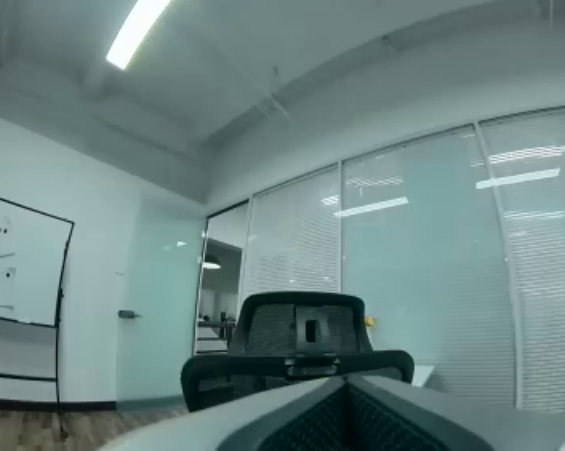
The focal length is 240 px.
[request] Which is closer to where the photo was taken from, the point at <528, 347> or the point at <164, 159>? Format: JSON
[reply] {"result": "point at <528, 347>"}
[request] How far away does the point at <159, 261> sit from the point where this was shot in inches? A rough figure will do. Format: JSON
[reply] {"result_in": 104}
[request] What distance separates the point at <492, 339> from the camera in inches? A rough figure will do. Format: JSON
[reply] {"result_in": 34}
